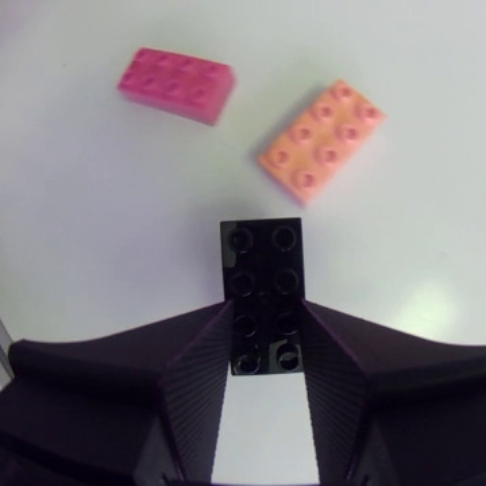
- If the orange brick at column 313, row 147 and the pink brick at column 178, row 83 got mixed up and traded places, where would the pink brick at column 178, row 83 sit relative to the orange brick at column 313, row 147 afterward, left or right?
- right
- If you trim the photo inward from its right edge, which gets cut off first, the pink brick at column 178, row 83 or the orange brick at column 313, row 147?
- the orange brick
